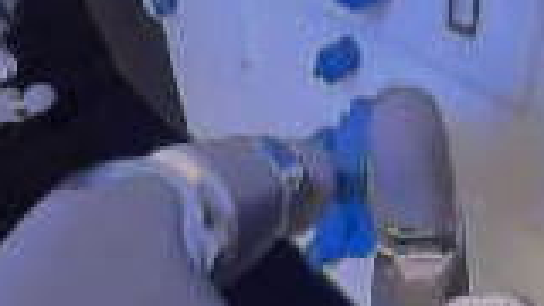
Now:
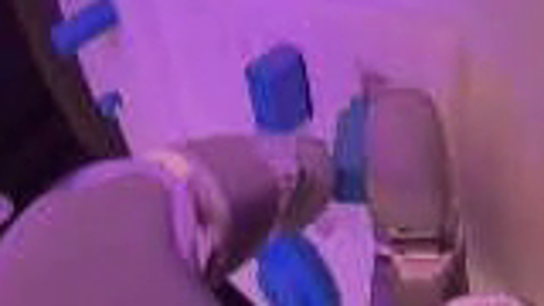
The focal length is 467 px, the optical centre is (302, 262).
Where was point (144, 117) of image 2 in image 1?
[199, 20]
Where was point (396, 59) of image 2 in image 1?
out of view
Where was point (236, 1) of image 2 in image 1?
out of view
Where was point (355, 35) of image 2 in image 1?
out of view
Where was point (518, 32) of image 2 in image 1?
out of view
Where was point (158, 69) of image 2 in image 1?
out of view
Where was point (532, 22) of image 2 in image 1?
out of view
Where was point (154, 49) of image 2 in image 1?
out of view
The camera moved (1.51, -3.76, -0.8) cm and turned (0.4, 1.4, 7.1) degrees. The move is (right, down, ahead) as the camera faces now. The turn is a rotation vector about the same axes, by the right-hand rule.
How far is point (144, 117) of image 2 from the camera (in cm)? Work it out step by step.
Same point in image 1: (199, 20)
Lens distortion: too large to triangulate
Estimated depth: about 28.9 cm
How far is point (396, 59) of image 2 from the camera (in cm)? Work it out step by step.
Same point in image 1: out of view, so can't triangulate
Estimated depth: about 13.1 cm
